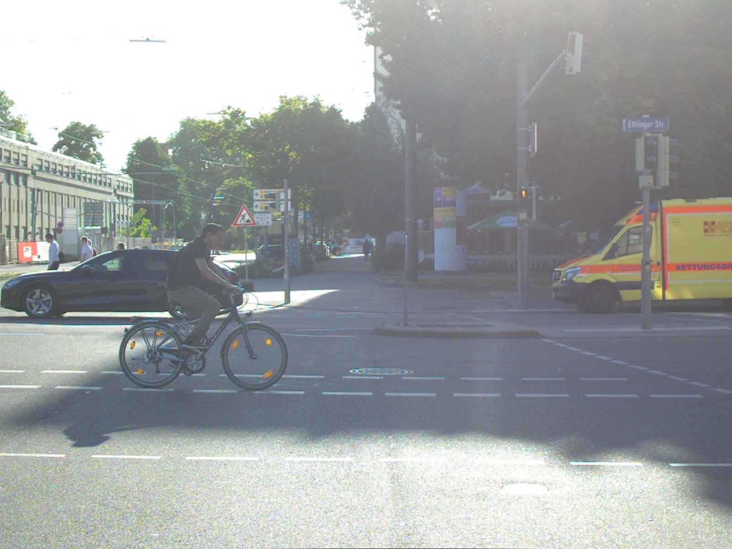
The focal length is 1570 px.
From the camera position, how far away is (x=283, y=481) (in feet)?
34.5

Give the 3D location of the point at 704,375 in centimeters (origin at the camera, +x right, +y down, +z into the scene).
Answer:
(404, 120, 1865)

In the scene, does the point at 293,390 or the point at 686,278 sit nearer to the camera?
the point at 293,390

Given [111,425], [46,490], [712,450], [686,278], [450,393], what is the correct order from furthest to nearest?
[686,278] → [450,393] → [111,425] → [712,450] → [46,490]

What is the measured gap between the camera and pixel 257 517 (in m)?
9.07

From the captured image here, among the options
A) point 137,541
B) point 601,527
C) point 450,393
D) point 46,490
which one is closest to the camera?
point 137,541

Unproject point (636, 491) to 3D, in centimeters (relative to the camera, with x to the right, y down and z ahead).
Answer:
(178, 142, 1029)

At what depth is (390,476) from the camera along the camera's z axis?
10.9 m

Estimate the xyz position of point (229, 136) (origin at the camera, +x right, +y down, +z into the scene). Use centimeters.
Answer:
(-689, -693, 7911)

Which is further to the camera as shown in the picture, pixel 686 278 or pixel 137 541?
pixel 686 278

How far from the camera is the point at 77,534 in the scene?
8.55m

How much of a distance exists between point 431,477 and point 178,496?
1863 millimetres

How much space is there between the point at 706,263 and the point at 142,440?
26424mm

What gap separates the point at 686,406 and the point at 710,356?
5647 mm

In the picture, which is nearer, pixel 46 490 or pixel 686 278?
pixel 46 490

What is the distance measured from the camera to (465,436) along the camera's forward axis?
13067 mm

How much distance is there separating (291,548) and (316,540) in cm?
36

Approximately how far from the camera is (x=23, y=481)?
1028cm

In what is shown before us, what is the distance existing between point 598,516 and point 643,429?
14.7 feet

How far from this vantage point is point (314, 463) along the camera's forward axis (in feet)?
37.2

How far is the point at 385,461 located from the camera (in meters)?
11.6

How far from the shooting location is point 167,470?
1086 cm

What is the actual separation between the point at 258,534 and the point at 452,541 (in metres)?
1.06
